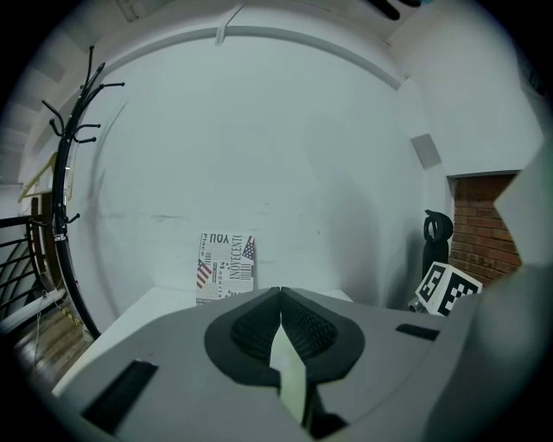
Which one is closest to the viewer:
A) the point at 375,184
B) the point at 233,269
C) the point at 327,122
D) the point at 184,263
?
the point at 233,269

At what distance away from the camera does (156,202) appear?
36.9cm

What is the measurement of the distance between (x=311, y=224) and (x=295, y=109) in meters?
0.468

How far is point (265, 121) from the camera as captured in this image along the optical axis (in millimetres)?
411

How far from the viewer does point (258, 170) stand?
16.70 inches

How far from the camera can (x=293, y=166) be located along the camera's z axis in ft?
1.454

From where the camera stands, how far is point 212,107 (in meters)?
0.370

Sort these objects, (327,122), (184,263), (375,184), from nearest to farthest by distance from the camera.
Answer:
(184,263), (327,122), (375,184)

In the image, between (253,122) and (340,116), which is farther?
(340,116)

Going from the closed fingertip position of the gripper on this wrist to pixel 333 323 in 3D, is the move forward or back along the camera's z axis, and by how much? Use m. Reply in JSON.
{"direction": "back", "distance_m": 0.058}

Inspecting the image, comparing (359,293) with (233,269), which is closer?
(233,269)

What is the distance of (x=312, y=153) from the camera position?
45.1 cm

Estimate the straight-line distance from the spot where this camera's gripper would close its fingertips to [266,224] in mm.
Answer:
340

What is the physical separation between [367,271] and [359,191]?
38.9 cm

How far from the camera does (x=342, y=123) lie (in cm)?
46.3

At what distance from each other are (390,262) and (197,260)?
0.934 meters

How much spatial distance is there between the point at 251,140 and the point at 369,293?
2.968 feet

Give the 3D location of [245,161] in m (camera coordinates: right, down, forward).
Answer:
(-0.111, -0.208, 0.414)

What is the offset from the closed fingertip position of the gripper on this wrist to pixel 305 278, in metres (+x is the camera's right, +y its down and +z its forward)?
(0.099, 0.170, 0.377)

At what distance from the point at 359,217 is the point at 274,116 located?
53.6 centimetres

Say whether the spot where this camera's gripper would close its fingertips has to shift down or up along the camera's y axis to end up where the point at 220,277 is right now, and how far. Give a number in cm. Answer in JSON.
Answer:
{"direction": "down", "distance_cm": 11.0}

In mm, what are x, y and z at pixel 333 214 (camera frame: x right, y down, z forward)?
(217, -29, 486)

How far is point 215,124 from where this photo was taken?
1.251ft

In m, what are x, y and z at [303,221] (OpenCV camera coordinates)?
(0.092, -0.002, 0.467)

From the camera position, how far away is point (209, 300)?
12.47 inches

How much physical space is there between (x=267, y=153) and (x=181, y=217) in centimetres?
37.5

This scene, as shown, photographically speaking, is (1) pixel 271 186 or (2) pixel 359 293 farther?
(2) pixel 359 293
